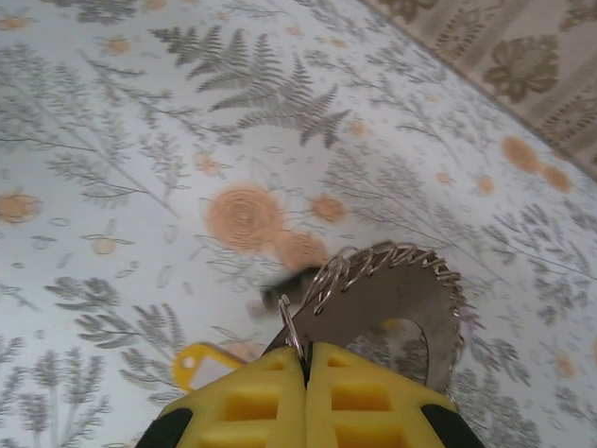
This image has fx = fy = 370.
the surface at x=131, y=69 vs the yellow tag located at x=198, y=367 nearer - the yellow tag located at x=198, y=367
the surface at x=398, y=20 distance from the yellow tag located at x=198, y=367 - 39.4 cm
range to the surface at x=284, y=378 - 7.2 cm
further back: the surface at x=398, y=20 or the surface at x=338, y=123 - the surface at x=398, y=20
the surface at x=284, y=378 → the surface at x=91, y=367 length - 13.7 cm
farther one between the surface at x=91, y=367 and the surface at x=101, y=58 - the surface at x=101, y=58
